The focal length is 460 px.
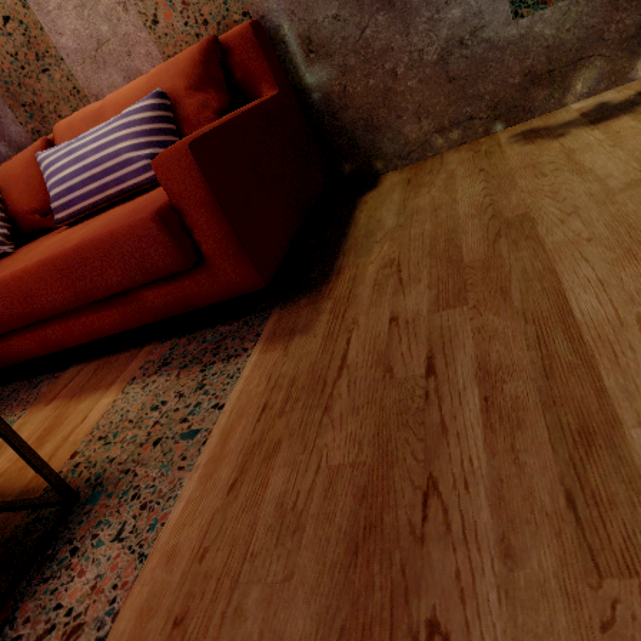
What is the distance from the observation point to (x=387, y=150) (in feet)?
7.01

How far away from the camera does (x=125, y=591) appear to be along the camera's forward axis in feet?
2.85

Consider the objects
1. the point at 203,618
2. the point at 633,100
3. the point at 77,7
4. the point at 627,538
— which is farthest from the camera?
the point at 77,7

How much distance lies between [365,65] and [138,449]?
1758mm

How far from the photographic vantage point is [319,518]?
804mm

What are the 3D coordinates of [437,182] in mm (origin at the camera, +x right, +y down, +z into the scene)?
(475, -569, 1805)

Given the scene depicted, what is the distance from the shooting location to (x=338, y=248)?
170cm

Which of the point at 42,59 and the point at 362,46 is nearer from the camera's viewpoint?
the point at 362,46

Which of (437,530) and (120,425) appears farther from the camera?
(120,425)

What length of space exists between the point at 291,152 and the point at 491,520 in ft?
4.99

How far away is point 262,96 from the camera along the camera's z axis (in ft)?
6.21

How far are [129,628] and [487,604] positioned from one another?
1.88ft

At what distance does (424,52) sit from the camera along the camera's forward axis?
1846mm

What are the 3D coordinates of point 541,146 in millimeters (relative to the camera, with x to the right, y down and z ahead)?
(823, -653, 1635)

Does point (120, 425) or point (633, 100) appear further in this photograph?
point (633, 100)

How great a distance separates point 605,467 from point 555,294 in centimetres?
42

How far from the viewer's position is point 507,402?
2.67 ft

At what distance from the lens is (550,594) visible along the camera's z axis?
1.89 ft

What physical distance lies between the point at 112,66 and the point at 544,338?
7.68ft

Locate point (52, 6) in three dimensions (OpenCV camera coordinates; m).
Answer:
(-1.29, -1.51, 2.05)

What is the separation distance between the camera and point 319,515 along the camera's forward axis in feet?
2.65

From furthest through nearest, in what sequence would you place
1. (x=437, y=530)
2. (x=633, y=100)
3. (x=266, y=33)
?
(x=266, y=33) → (x=633, y=100) → (x=437, y=530)

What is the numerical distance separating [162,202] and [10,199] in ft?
4.41
